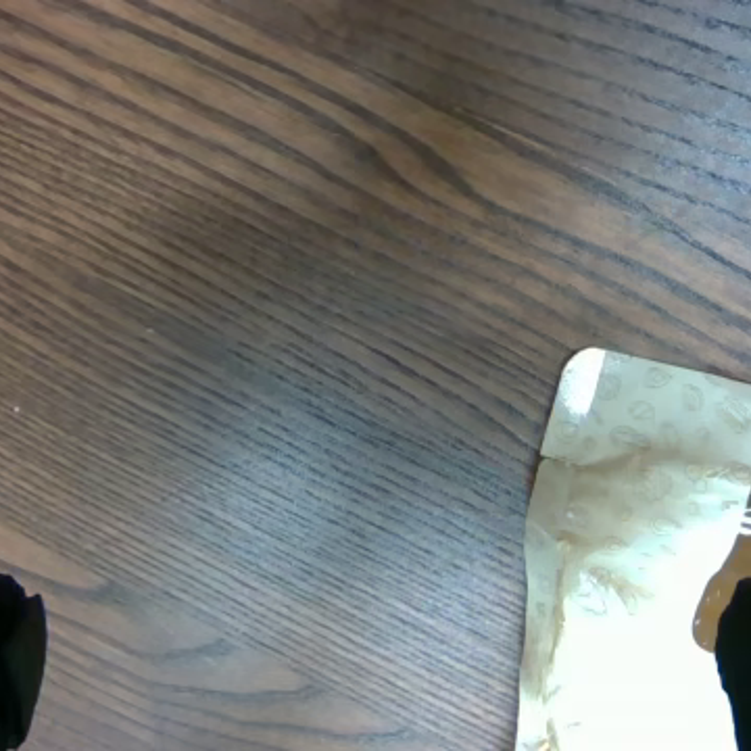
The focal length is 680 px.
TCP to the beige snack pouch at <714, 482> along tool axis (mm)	60
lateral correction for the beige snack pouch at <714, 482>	right
